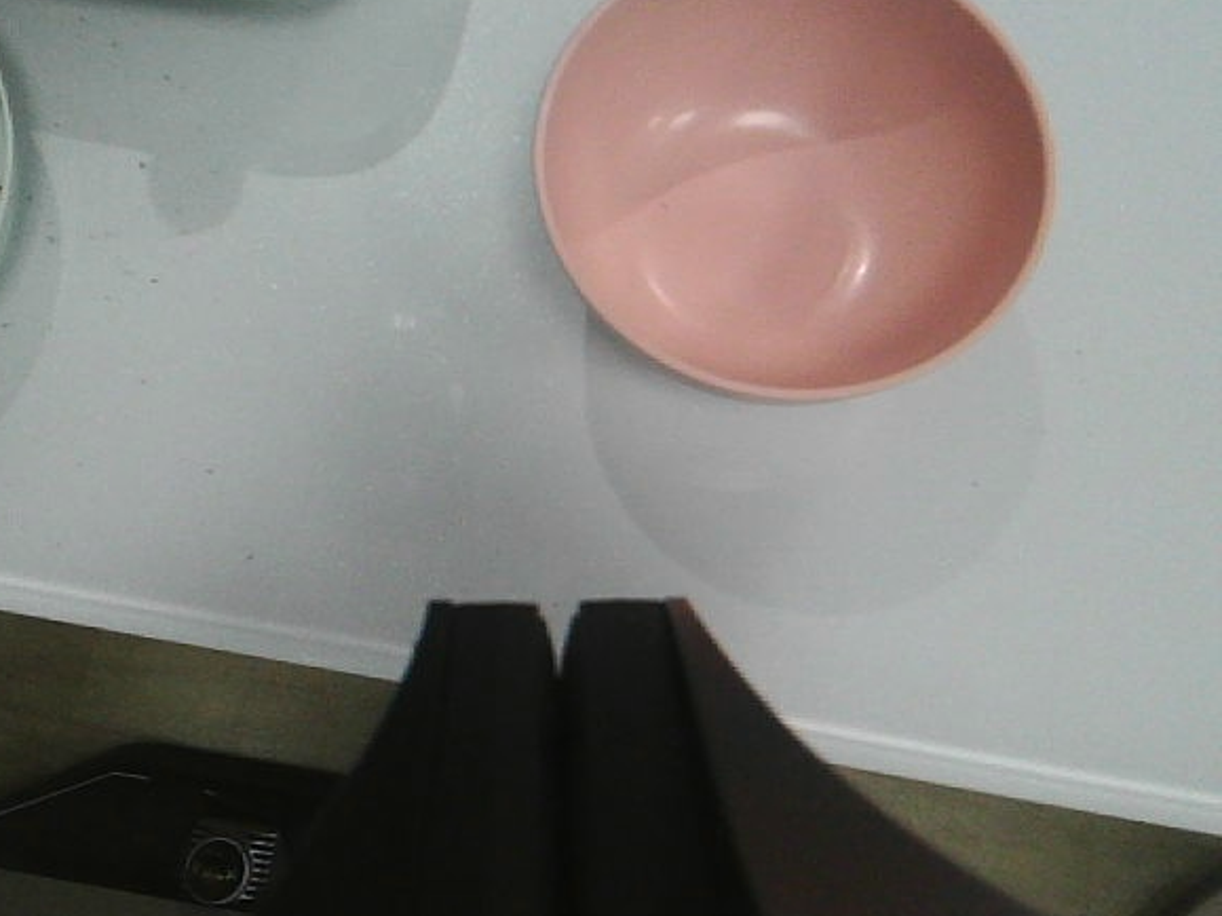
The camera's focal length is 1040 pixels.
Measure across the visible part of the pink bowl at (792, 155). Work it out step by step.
Real span ≈ 13.4 cm
Opposite edges: (537, 167), (1049, 167)
Span in the image = 1049 - 537 = 512 px
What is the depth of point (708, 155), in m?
0.332
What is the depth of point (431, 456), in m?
0.319
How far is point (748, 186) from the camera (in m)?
0.330
